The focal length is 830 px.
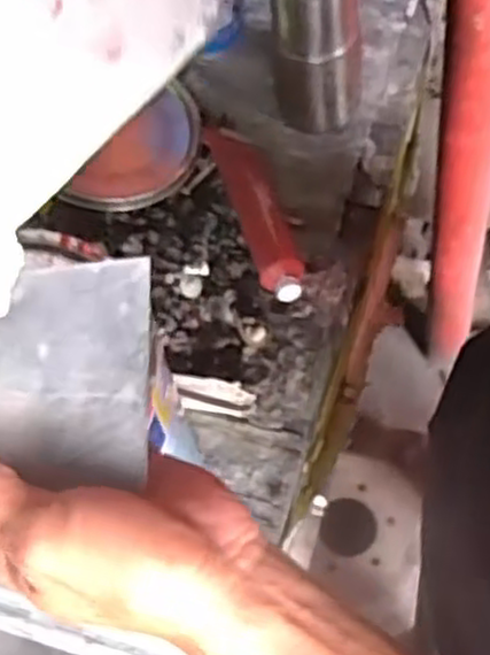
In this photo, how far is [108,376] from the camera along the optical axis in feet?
1.080

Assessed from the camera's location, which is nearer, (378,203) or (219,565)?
(219,565)

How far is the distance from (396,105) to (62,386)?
0.519 meters

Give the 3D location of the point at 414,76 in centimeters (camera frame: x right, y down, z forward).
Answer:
(14.8, -21.3, 77.1)

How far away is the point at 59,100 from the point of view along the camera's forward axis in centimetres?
28.3

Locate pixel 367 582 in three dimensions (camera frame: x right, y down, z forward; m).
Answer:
(0.192, 0.398, 1.249)

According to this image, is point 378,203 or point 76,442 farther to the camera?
point 378,203

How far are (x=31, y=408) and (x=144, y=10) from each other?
0.486 ft

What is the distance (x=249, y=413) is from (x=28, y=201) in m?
0.374

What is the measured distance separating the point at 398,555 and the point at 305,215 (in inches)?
29.08

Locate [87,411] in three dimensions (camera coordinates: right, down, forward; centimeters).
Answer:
(-6.2, 3.4, 32.8)

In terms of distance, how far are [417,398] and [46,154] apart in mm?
1268

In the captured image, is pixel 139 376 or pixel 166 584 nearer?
pixel 166 584

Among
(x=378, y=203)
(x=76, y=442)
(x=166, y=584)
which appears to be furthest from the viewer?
(x=378, y=203)

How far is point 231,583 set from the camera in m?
0.298

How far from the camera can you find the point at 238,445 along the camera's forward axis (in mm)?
619

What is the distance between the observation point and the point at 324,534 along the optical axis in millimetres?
1261

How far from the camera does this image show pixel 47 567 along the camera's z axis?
0.288 metres

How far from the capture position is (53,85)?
11.10 inches

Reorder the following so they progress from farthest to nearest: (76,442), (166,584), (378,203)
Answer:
(378,203) → (76,442) → (166,584)

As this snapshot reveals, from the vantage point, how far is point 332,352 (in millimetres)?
665

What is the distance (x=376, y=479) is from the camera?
1285 millimetres

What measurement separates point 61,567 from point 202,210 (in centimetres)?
45.6
